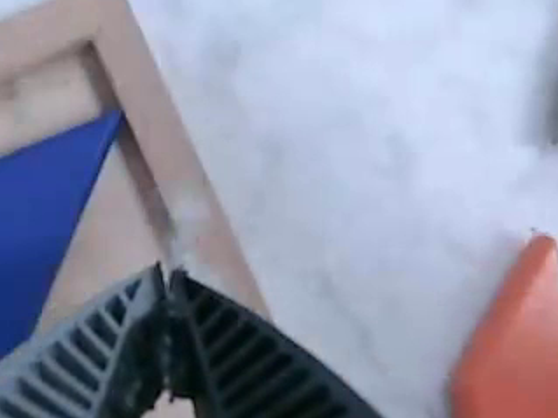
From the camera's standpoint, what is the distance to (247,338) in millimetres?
113

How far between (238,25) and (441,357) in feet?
0.269

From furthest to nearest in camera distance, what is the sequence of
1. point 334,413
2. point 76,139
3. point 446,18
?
point 446,18 > point 76,139 > point 334,413

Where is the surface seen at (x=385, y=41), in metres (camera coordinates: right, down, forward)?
(0.023, -0.036, 0.171)

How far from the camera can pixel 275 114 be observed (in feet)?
0.549

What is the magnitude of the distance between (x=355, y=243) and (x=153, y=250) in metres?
0.043

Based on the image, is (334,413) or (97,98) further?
(97,98)

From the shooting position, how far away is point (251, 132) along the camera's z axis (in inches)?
6.55

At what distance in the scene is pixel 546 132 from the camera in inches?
7.03

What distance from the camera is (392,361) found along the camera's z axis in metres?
0.174

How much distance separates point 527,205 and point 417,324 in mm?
35

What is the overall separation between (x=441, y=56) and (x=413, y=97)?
0.035 ft

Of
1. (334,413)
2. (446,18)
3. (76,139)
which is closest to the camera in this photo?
(334,413)

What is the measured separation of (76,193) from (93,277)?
0.017 m

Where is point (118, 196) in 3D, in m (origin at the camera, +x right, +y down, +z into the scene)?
(-0.032, -0.002, 0.158)

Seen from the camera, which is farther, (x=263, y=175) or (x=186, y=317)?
(x=263, y=175)

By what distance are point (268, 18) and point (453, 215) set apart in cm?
5.8

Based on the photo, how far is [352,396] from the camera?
0.338ft

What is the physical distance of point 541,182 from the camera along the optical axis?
178mm

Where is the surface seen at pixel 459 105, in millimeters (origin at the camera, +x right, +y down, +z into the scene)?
(38, -22, 175)

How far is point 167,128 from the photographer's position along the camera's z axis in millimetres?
158

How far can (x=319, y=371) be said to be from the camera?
0.349 ft
